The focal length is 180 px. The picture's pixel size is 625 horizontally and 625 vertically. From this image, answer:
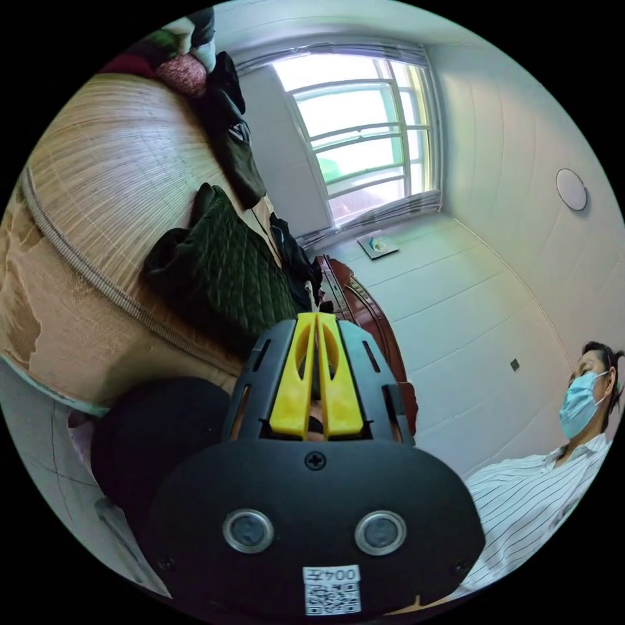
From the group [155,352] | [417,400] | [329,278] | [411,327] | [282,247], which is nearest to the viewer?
[155,352]

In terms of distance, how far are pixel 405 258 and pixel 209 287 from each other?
3002mm

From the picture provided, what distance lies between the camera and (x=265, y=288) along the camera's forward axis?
489mm

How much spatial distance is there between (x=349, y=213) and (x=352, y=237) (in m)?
0.456

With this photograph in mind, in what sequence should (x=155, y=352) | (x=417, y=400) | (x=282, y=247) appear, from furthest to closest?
(x=417, y=400), (x=282, y=247), (x=155, y=352)

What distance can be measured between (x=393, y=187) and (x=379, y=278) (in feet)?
6.237

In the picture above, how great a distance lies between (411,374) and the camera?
1805 millimetres

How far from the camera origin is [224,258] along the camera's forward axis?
0.305 metres

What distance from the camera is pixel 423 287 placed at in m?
2.269

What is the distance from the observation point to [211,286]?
0.231 metres

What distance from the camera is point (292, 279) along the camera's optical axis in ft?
3.618

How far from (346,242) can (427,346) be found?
2.262 meters

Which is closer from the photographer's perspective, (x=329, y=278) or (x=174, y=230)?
(x=174, y=230)

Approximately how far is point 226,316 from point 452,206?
4.240m

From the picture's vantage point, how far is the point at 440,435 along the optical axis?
4.548ft

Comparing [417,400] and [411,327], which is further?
[411,327]

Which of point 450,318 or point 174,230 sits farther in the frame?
point 450,318

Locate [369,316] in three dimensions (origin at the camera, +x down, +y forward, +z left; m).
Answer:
(-0.020, 2.223, -0.681)

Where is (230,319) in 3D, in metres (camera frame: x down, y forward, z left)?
(0.002, 0.255, 0.124)

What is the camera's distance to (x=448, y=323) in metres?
1.920

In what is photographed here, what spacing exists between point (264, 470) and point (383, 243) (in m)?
3.375

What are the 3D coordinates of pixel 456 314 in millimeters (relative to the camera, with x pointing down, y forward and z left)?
(-45, 1933, -1802)

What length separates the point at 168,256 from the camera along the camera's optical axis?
0.575ft
